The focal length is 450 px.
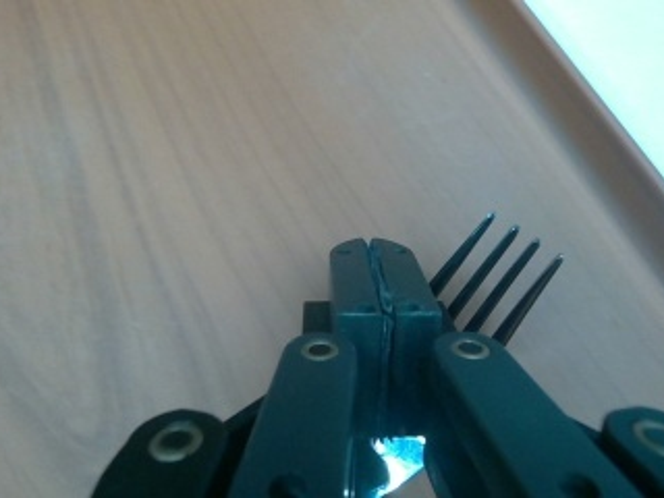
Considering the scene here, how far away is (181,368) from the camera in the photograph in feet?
0.363

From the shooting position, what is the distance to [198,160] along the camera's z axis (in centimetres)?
12.5

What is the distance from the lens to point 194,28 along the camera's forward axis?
13.7 cm

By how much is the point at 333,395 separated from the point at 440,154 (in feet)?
0.281

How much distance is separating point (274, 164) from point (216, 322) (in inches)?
1.79

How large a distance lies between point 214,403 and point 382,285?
0.054 metres

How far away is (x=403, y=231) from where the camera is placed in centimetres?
12.0

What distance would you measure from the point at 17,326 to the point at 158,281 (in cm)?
3.6

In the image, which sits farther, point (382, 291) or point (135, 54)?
point (135, 54)

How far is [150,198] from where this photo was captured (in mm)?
122

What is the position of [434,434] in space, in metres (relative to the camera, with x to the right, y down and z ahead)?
(0.016, 0.030, 0.072)

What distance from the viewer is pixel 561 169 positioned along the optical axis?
4.89 inches

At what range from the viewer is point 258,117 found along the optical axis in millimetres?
129

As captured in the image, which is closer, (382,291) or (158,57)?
(382,291)

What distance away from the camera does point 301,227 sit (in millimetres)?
120

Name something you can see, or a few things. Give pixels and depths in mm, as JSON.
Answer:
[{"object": "dark fork", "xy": [507, 285], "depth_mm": 116}, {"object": "tray", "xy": [100, 208], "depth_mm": 121}]

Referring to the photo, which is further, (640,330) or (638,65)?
(638,65)

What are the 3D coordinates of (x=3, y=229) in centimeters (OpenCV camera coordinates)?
(-8.8, -0.5, 11.9)
